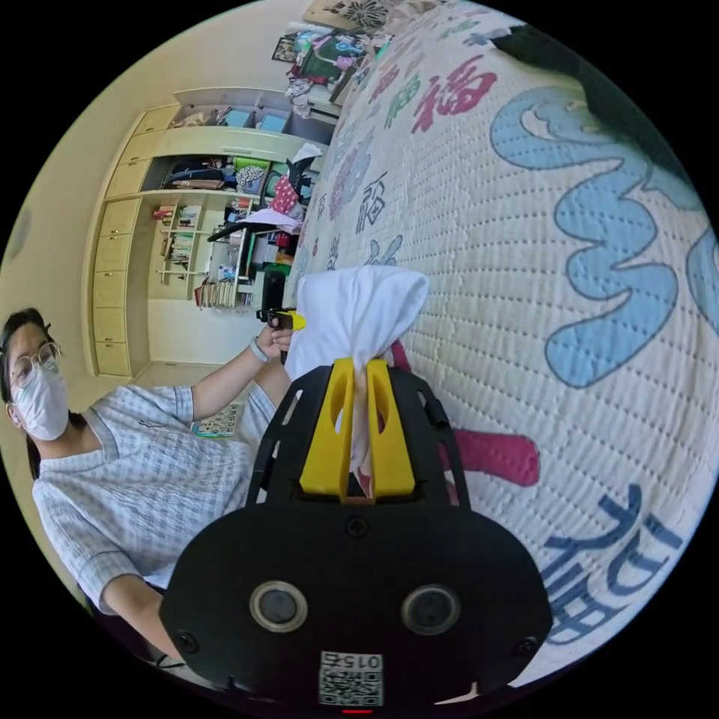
camera to point column 222, row 204 distance pls
Answer in millimeters. Return JSON. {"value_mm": 1601}
Kindly provide the distance between point column 204, row 429 and point column 315, row 250. Answer in millimeters. Return JSON. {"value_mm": 1660}
Find which of point column 379, row 341 and point column 204, row 429 lies farther from the camera. Return JSON. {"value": "point column 204, row 429"}
How far does the camera sit from point column 336, row 227? Answer in millimeters. Return JSON. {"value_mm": 302}
Compare the depth of point column 315, row 250 and point column 482, row 278; which is closer to the camera? Return JSON. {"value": "point column 482, row 278"}
What's the length of the vector from point column 517, row 267 to point column 222, row 204? Answer in millimeters. Return JSON. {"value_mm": 2777}
150 millimeters: is point column 517, row 267 farther than that from the camera? Return JSON. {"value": false}
